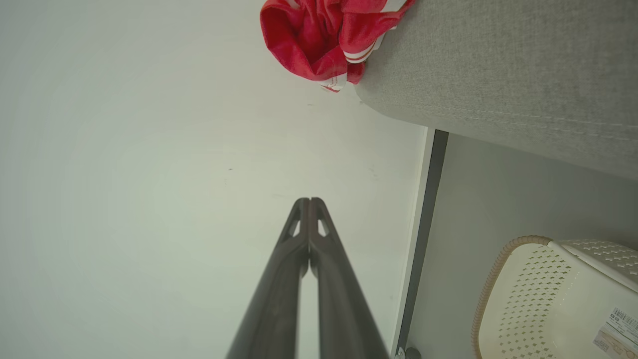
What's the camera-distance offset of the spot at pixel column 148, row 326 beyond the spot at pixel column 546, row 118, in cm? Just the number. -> 68.6
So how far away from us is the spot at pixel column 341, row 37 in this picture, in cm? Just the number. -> 23.3
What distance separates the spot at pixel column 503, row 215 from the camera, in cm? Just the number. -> 52.1
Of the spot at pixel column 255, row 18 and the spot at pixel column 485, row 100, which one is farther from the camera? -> spot at pixel column 255, row 18
